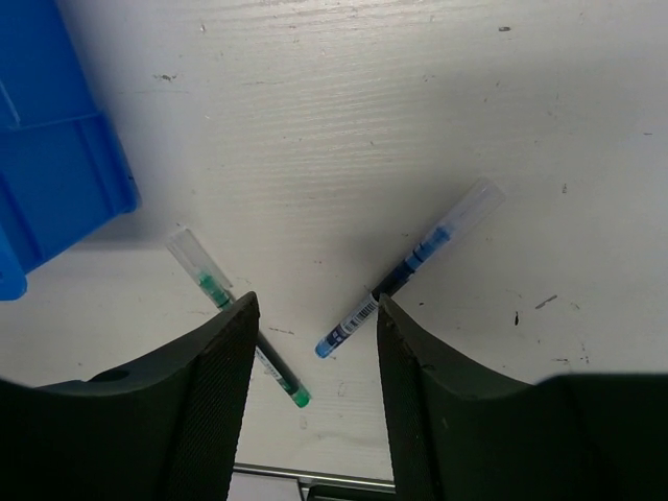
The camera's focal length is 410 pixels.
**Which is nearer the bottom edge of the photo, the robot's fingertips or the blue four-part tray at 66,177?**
the robot's fingertips

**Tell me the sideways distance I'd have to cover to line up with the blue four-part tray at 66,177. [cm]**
11.7 cm left

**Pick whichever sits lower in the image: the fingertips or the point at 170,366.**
the point at 170,366

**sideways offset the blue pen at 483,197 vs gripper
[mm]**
76 mm right

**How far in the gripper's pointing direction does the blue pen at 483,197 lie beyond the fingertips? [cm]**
6.2 cm

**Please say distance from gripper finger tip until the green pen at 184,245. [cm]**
12.3 cm

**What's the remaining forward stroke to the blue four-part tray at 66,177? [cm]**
6.3 cm

